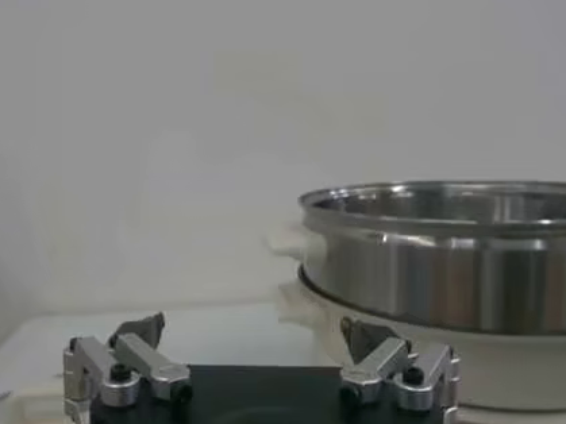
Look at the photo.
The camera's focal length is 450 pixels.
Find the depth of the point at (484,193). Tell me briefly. It's roughly 523 mm from the lens.
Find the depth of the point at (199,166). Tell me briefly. It's roughly 701 mm from the lens.
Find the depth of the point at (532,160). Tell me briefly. It's roughly 802 mm from the lens.
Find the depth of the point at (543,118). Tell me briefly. It's roughly 793 mm from the lens.
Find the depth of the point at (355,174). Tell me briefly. It's roughly 747 mm from the lens.
